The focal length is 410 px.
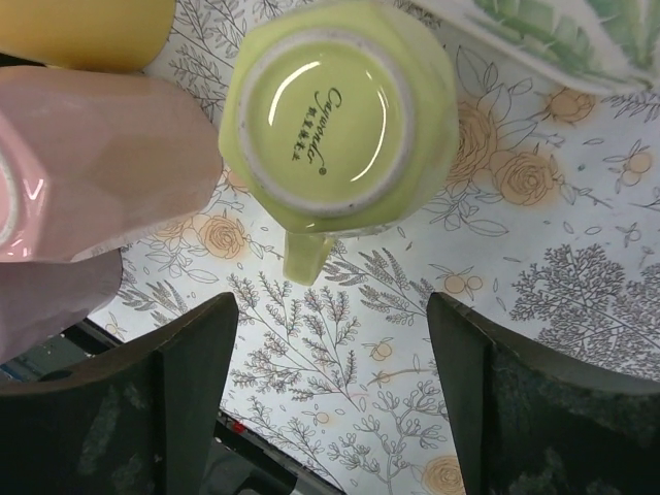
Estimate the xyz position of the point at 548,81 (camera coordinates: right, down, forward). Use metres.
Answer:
(0.102, -0.081, 0.190)

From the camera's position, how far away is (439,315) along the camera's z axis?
136 millimetres

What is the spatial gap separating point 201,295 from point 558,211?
0.702ft

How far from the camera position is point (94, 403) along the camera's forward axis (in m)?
0.06

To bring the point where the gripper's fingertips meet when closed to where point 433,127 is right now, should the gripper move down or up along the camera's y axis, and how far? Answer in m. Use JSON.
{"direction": "up", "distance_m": 0.051}

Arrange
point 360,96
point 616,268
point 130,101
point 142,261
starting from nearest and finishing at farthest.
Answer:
point 360,96, point 130,101, point 616,268, point 142,261

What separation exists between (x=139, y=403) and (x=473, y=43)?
19.9 cm

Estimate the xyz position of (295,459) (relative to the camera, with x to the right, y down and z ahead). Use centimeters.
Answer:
(-2.8, 15.2, 29.4)

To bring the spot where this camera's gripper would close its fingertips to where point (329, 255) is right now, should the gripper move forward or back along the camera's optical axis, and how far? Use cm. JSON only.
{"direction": "forward", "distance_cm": 8.7}

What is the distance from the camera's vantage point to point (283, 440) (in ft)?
0.94

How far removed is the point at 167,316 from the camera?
270 millimetres

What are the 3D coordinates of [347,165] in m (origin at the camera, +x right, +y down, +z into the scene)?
(0.003, -0.023, 0.107)

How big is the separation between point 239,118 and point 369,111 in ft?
0.11

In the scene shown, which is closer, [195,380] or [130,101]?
[195,380]

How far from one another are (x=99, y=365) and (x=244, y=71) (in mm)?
77

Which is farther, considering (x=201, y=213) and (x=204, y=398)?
(x=201, y=213)

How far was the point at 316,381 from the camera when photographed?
266 millimetres

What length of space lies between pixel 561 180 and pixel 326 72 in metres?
0.15

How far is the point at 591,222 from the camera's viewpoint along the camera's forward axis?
20.6 centimetres

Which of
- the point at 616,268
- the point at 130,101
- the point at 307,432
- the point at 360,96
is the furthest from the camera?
the point at 307,432

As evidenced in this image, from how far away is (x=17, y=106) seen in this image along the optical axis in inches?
5.11

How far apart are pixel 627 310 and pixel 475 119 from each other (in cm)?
13.3

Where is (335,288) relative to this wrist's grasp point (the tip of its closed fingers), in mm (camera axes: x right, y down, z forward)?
(3, 2, 93)

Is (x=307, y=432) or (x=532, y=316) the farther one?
(x=307, y=432)

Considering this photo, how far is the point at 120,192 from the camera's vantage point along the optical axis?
0.16 metres

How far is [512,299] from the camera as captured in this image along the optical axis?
0.23 meters

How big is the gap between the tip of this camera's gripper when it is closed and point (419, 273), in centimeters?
9.6
